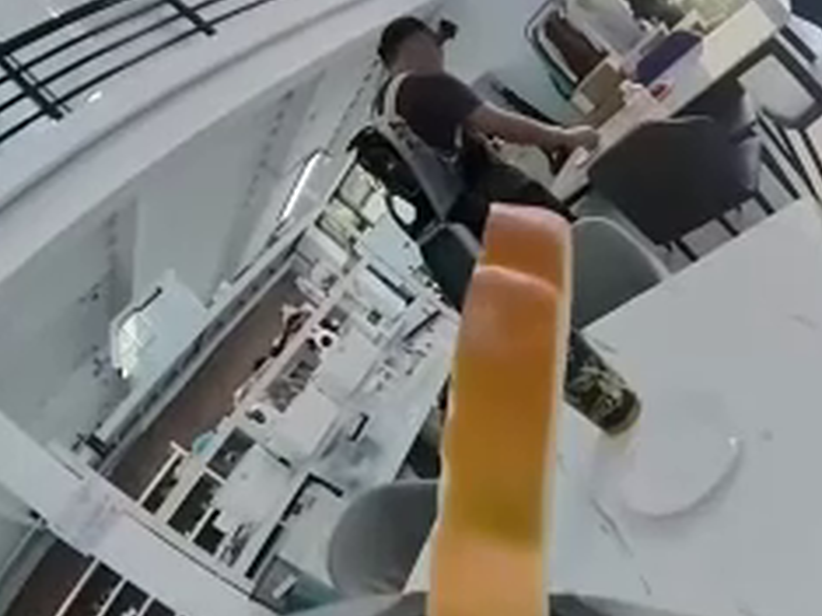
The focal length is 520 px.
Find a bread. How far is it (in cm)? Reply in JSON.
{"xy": [487, 495], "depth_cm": 10.1}
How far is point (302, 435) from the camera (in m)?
2.59
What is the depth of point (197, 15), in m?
3.17
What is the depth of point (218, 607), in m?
2.01
